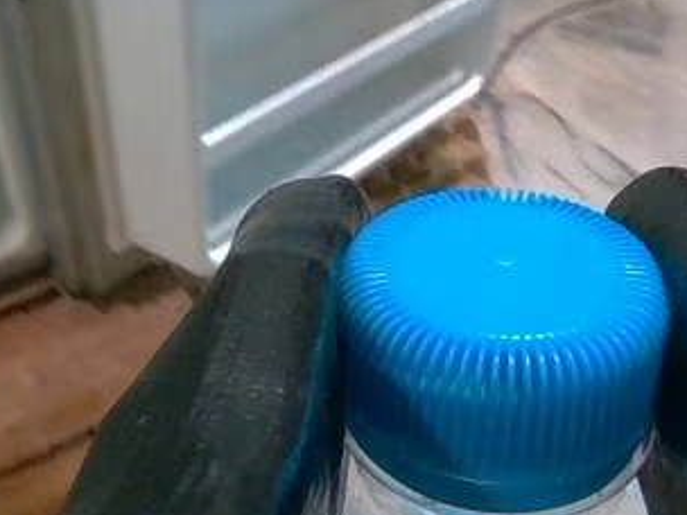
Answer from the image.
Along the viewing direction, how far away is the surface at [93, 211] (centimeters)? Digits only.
65.8

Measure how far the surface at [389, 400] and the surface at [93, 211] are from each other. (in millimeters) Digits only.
612

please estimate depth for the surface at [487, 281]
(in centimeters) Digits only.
7.7

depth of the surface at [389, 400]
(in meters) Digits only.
0.075

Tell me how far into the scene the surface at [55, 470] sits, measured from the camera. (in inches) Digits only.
29.6

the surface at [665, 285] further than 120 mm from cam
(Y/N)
N

